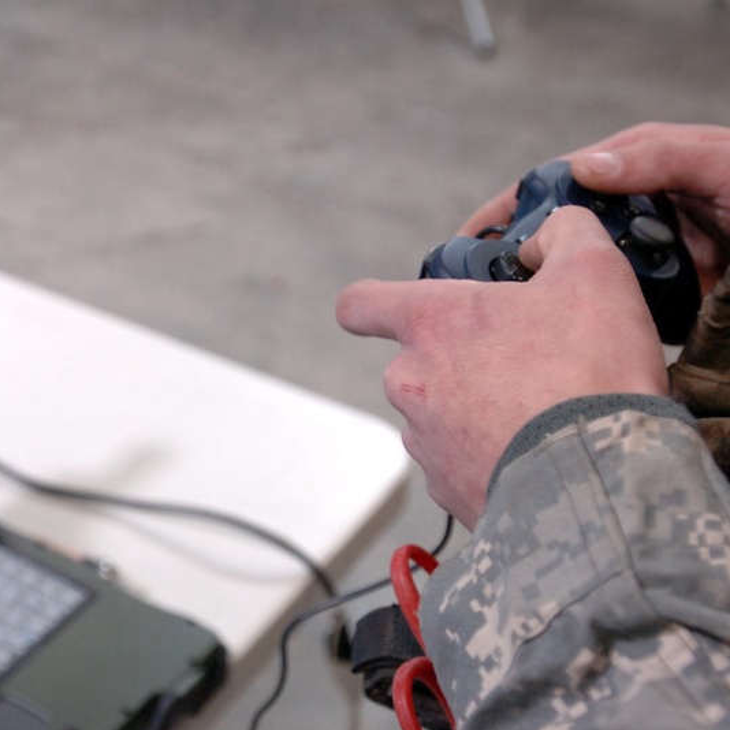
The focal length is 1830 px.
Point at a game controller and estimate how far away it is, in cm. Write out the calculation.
Location: (615, 215)
Endpoints: (432, 250), (695, 267)
Size in pixels = √((695 - 432)² + (267 - 250)²) = 264 px
Real size ≈ 14.0 cm
Distance from the camera = focal length × real size / size in pixels = 1830 × 14.0 / 264 = 97.0 cm
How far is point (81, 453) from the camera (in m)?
1.315
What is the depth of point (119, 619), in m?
1.151
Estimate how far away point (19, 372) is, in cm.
139.4
